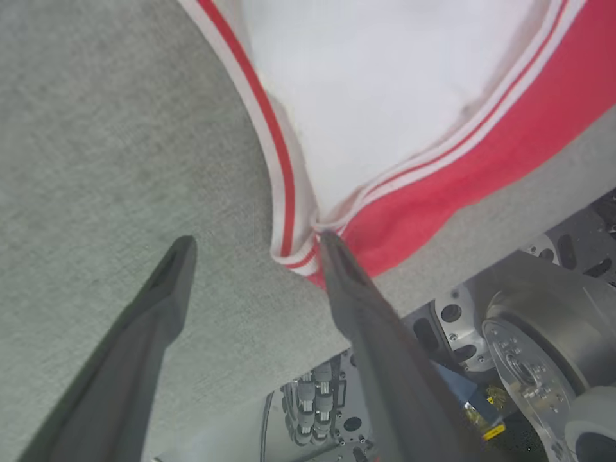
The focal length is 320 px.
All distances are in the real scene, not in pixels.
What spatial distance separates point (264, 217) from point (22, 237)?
0.296 feet

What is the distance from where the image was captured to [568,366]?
343mm

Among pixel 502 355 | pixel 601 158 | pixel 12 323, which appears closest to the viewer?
pixel 12 323

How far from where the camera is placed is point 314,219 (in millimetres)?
122

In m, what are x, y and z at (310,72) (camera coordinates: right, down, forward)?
(0.001, -0.054, 0.105)

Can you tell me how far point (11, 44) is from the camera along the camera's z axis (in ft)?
0.28

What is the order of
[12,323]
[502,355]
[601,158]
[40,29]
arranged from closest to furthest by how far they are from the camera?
[40,29]
[12,323]
[601,158]
[502,355]

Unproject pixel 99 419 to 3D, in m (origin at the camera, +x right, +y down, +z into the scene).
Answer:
(-0.037, 0.034, 0.053)

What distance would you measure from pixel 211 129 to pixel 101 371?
80 mm

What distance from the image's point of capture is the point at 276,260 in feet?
0.42

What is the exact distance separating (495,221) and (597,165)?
6.3cm

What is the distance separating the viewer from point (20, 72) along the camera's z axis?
0.09 metres

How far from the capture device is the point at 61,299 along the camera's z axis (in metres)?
0.12

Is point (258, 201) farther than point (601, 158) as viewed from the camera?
No

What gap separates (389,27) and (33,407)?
21.5cm

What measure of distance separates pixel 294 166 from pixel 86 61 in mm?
77

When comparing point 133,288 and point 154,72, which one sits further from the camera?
point 133,288

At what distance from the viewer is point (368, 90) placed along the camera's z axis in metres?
0.11

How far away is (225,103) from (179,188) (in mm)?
35

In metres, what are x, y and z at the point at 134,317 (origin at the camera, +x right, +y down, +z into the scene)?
(-0.041, 0.020, 0.071)

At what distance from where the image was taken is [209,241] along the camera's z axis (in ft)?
0.40

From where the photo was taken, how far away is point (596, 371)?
13.18 inches

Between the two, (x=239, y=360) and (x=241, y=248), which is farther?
(x=239, y=360)
